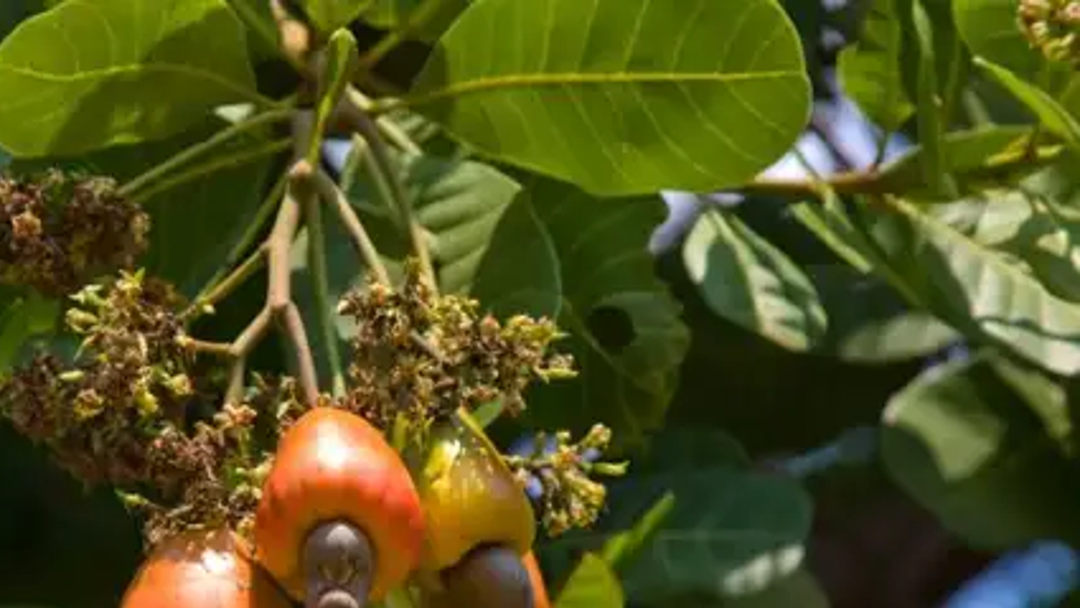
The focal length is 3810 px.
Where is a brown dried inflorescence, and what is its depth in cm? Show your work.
Location: (146, 413)
Edges: (67, 321), (255, 504)
Apparent span = √((255 − 67)² + (504 − 321)²) = 262 px
Real span ≈ 8.6 cm
Distance = focal length × real span / apparent span = 3810 × 8.6 / 262 = 125.1 cm
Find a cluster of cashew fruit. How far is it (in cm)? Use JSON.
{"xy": [341, 606], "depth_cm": 117.7}
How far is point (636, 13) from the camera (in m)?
1.373
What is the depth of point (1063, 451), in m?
1.885
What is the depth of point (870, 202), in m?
1.590
